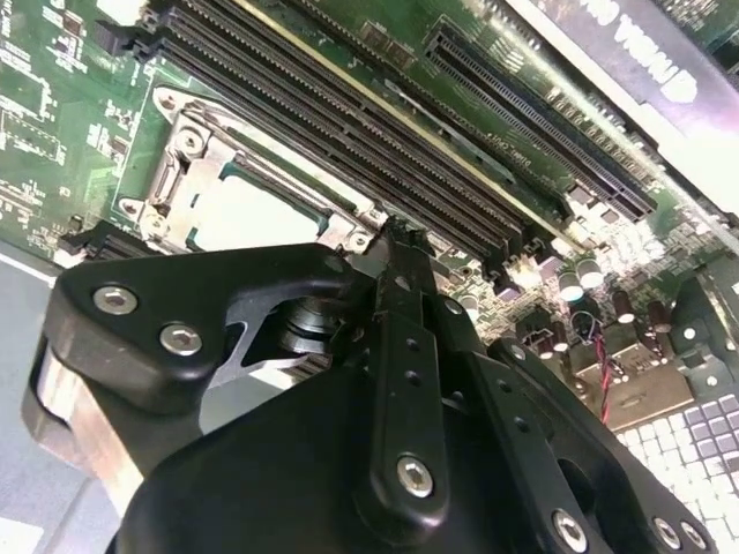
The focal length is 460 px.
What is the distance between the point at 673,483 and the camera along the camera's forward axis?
0.161 metres

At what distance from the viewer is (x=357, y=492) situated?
0.062m

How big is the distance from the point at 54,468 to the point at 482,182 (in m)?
0.195

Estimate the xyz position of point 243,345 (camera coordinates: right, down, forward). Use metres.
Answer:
(-0.025, 0.014, 0.094)

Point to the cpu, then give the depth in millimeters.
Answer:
(248, 212), 170 millimeters

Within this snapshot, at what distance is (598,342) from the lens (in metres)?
0.176

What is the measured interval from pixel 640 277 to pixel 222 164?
0.530ft

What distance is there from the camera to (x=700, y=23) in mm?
117

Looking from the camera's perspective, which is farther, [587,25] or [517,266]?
[517,266]

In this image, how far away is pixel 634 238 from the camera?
0.540 ft

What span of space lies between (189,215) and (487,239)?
0.375ft

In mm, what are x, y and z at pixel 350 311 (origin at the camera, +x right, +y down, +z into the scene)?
(-4, 9, 113)

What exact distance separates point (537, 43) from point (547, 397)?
0.238 feet

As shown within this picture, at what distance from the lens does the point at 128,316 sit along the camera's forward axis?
0.069m

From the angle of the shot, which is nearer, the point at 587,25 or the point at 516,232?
the point at 587,25

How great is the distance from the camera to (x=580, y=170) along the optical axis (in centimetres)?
13.9

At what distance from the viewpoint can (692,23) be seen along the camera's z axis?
0.385ft

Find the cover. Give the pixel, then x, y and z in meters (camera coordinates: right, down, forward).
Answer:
(184, 174), at (-0.066, -0.036, 0.164)

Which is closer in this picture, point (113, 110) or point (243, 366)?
point (243, 366)
